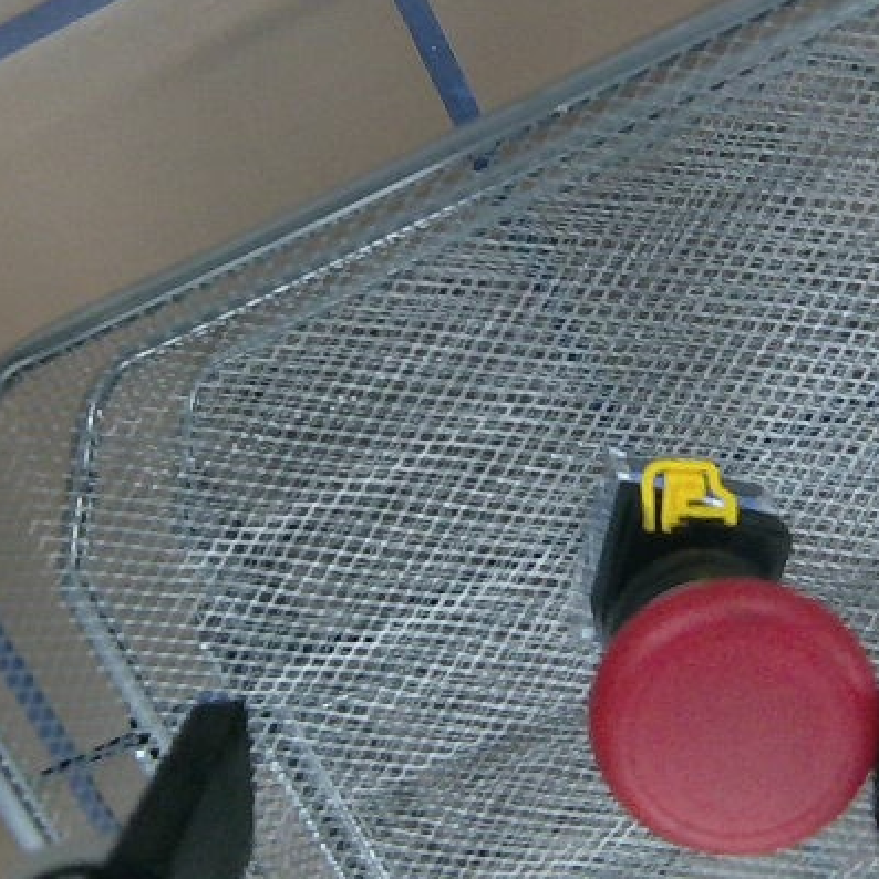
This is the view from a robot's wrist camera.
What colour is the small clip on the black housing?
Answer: The small clip is bright yellow.
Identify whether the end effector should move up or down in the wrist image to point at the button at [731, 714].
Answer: It's up.
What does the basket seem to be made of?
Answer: Silvery metal wire mesh
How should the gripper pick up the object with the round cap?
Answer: Grip it gently by the sides of its body and avoid pushing down on the round cap, since it looks like a push button.
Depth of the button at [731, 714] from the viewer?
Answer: It's roughly 140 mm from the lens.
